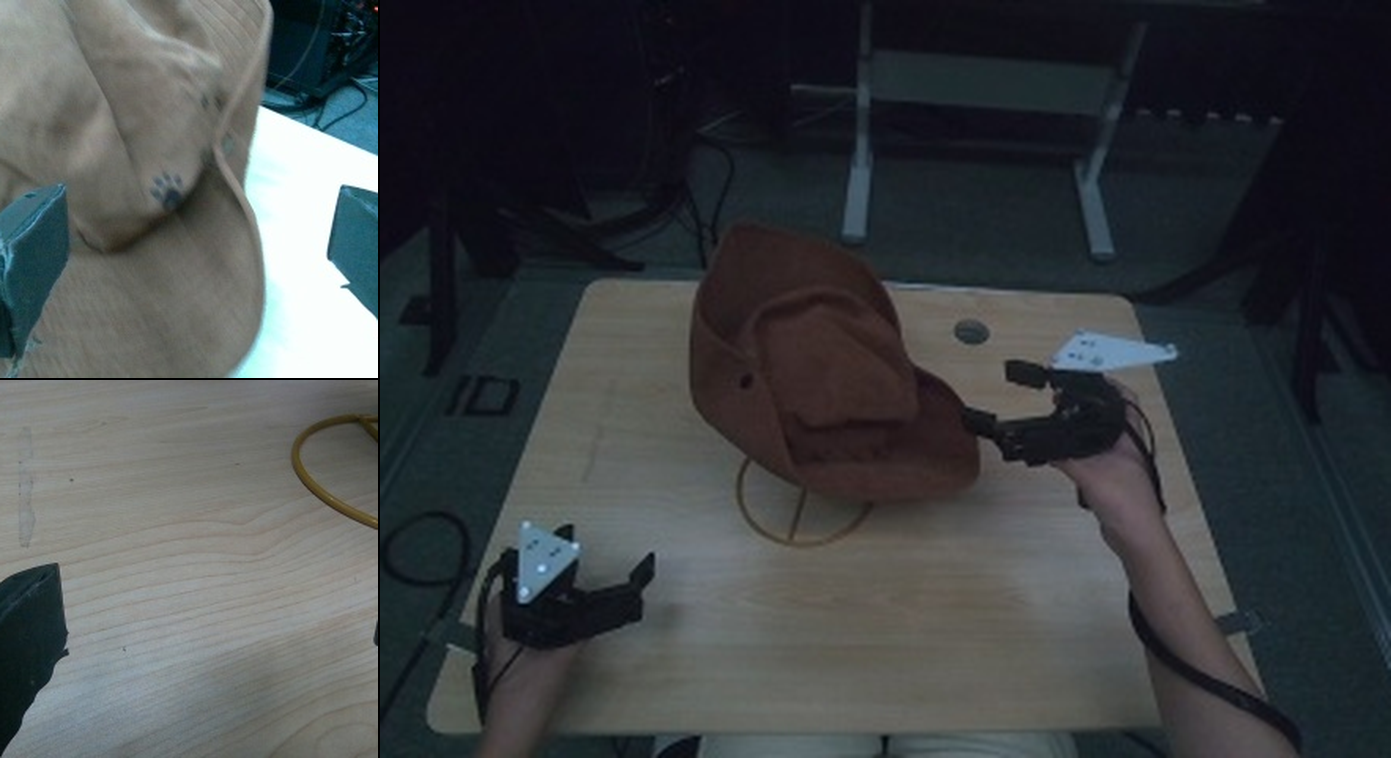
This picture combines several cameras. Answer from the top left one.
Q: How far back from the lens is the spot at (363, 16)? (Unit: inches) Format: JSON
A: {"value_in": 61.6}
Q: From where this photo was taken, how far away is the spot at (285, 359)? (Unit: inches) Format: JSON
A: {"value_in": 10.4}
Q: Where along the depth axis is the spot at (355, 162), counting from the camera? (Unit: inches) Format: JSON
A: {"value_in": 17.1}
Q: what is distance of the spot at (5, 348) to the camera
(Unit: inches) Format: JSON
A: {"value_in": 2.7}
